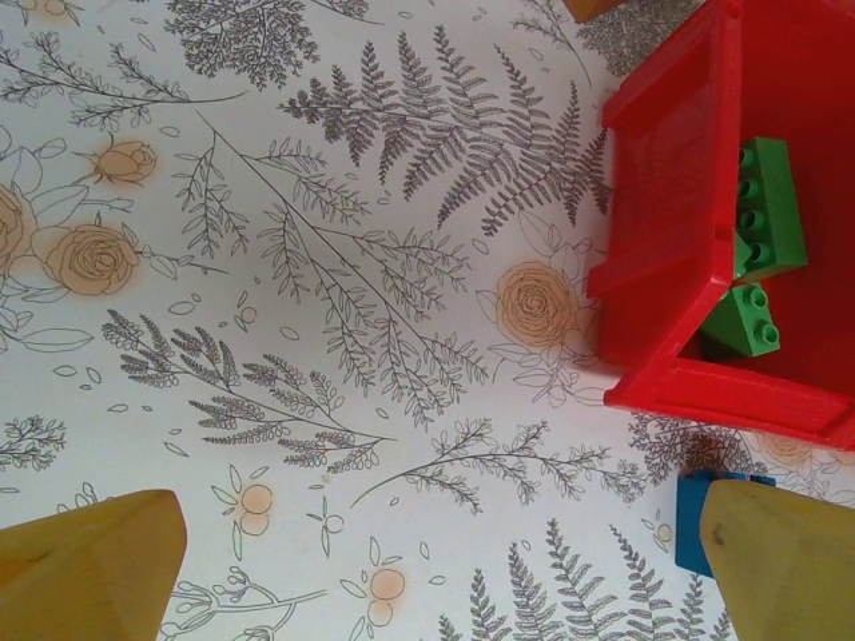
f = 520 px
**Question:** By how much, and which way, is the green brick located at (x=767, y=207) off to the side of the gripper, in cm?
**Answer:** Around 15.4 cm right.

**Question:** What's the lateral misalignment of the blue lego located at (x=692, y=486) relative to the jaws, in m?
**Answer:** Should be 0.113 m right.

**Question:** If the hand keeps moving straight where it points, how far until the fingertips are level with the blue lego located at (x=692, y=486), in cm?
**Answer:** 10.5 cm more.

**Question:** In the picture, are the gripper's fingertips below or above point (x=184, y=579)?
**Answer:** The gripper's fingertips appear above point (x=184, y=579) in the picture.

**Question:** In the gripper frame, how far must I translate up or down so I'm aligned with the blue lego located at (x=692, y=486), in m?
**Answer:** Move 0.094 m down.

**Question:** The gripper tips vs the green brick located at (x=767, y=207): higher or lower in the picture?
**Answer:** In the picture, the gripper tips appear lower than the green brick located at (x=767, y=207).

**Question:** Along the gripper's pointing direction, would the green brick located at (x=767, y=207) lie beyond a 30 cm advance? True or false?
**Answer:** False.

